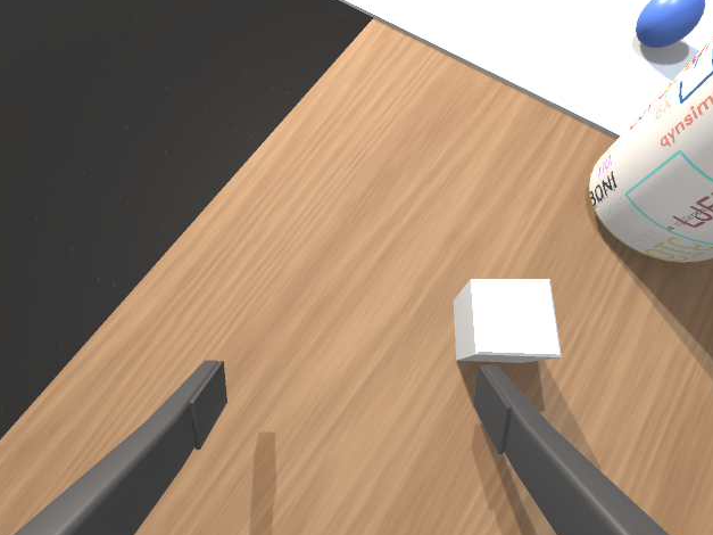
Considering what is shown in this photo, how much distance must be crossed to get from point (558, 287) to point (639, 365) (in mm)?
44

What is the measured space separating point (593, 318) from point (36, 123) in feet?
5.406

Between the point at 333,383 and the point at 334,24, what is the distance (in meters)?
1.340

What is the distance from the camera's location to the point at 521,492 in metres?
0.129

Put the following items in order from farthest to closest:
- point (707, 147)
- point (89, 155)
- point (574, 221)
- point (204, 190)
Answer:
point (89, 155)
point (204, 190)
point (574, 221)
point (707, 147)

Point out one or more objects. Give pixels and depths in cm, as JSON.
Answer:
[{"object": "ball", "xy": [669, 19], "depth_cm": 16.9}, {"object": "block", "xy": [506, 321], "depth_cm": 11.4}]

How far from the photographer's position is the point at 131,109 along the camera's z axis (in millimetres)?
1113

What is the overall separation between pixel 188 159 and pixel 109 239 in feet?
1.065

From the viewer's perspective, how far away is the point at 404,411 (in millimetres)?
143

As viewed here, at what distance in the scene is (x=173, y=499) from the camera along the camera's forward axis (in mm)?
141

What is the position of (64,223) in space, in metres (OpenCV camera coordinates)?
(-0.877, -0.131, 0.989)

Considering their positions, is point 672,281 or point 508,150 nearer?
point 672,281

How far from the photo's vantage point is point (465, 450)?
136mm

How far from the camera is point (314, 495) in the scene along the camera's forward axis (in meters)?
0.136

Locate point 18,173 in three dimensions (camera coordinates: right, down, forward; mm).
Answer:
(-1100, -305, 1072)

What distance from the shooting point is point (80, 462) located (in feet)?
0.490

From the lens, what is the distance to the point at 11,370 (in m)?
0.853
